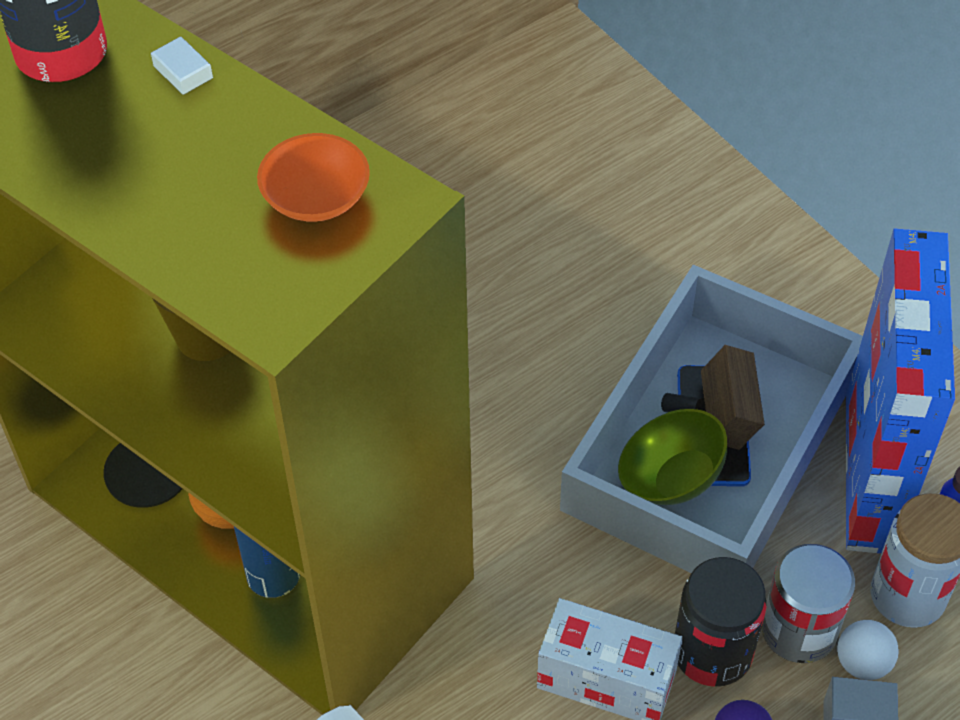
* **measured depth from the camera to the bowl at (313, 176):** 1.28 m
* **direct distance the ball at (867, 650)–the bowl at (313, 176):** 0.73 m
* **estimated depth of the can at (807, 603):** 1.60 m
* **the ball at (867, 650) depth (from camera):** 1.64 m
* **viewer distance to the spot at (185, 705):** 1.67 m
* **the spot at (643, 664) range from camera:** 1.61 m
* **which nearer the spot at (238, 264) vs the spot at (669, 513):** The spot at (238, 264)
